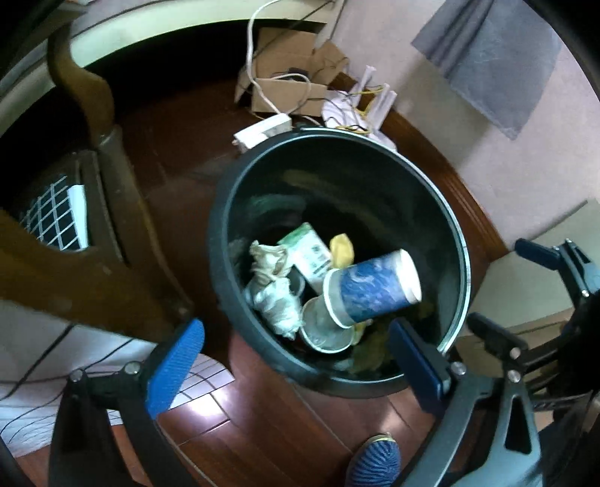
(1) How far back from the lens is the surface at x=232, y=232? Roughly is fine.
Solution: ~18 cm.
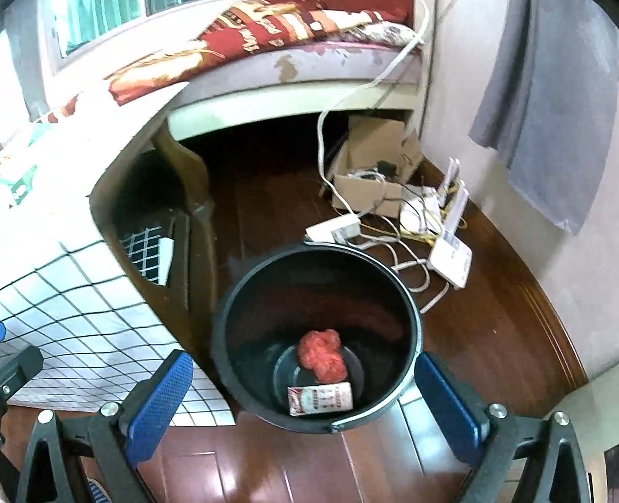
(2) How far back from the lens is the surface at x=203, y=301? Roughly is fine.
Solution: ~50 cm.
